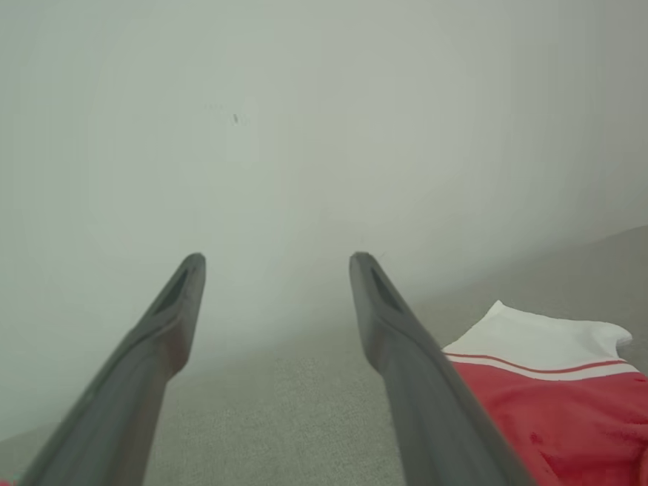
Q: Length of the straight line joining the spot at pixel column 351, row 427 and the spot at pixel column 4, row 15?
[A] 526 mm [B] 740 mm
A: [A]
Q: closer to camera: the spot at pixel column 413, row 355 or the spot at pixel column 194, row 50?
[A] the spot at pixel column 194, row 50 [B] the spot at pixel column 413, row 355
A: [B]
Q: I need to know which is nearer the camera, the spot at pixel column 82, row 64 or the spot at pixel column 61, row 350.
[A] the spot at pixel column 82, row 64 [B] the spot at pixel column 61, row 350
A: [A]
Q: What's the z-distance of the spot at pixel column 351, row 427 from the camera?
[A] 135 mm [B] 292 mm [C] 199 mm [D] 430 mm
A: [B]
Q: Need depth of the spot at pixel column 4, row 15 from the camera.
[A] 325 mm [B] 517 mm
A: [A]
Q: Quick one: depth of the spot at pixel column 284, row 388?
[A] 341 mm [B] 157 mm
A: [A]
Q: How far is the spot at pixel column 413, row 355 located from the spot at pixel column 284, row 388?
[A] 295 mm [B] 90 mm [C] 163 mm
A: [A]
